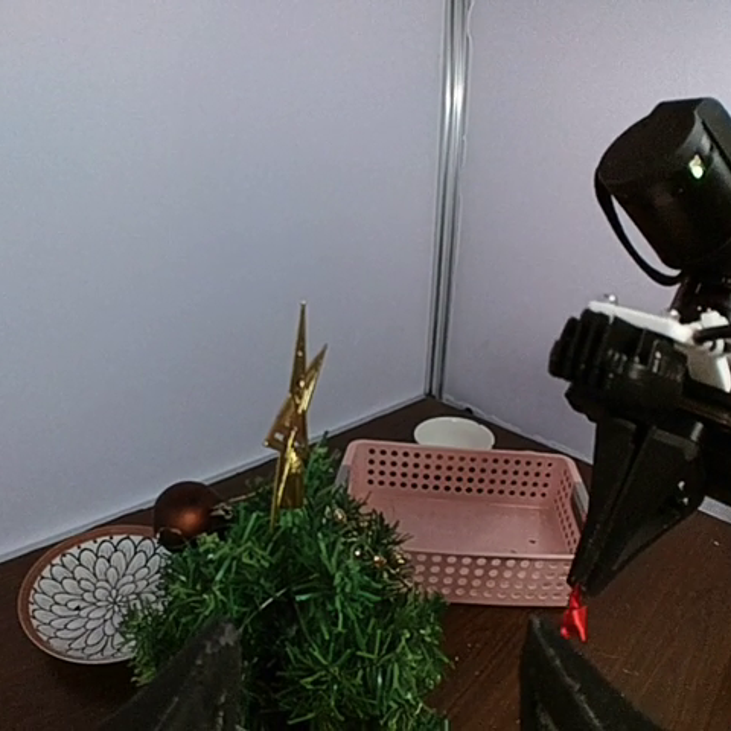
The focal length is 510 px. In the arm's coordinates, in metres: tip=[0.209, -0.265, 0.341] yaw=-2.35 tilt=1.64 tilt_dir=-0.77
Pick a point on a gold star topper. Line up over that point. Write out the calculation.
Gold star topper: at (290, 430)
Spot straight below the gripper: below the image
Error right in the image ≈ -0.038 m
Error up in the image ≈ 0.120 m
Image right, in the arm's axes = (cos(yaw), sin(yaw)) = (cos(-2.35), sin(-2.35)) = (-0.703, -0.711)
Image up, in the arm's axes = (-sin(yaw), cos(yaw)) = (0.711, -0.703)
Move = error right · image right + error up · image up = -0.038 · (-0.703, -0.711) + 0.120 · (0.711, -0.703) = (0.112, -0.057) m
Target = tip + move = (0.209, -0.265) + (0.112, -0.057) = (0.321, -0.322) m
Distance to move = √(0.112² + (-0.057)²) = 0.126 m
Already lined up (within 0.02 m)? 0.126 ≥ 0.02, so no
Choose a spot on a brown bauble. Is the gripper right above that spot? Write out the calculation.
Brown bauble: at (185, 506)
Spot straight below the gripper: below the image
Error right in the image ≈ -0.113 m
Error up in the image ≈ 0.167 m
Image right, in the arm's axes = (cos(yaw), sin(yaw)) = (cos(-2.35), sin(-2.35)) = (-0.703, -0.711)
Image up, in the arm's axes = (-sin(yaw), cos(yaw)) = (0.711, -0.703)
Move = error right · image right + error up · image up = -0.113 · (-0.703, -0.711) + 0.167 · (0.711, -0.703) = (0.198, -0.037) m
Target = tip + move = (0.209, -0.265) + (0.198, -0.037) = (0.407, -0.302) m
Distance to move = √(0.198² + (-0.037)²) = 0.201 m
Lined up (within 0.02 m)? 0.201 ≥ 0.02, so no
